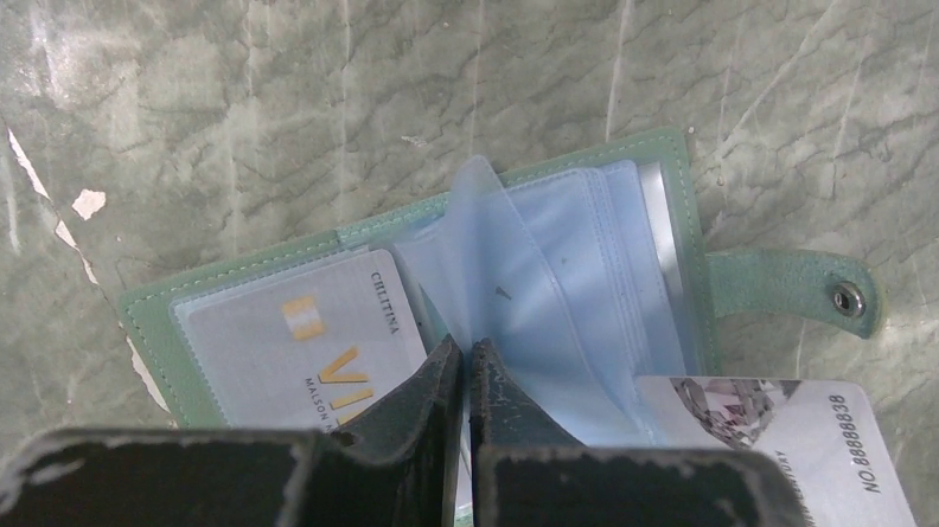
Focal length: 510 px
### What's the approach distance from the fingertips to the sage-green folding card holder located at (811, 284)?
About 0.9cm.

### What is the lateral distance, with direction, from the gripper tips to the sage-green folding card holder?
Right: 9.5cm.

